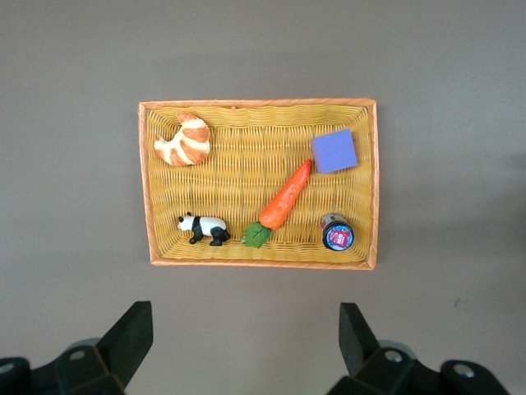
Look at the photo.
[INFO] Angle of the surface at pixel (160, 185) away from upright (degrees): 30
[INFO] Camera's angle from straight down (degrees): 7
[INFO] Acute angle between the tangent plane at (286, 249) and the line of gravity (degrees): 25
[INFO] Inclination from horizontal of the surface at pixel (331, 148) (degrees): 0
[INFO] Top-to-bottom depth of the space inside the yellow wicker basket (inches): 2.6
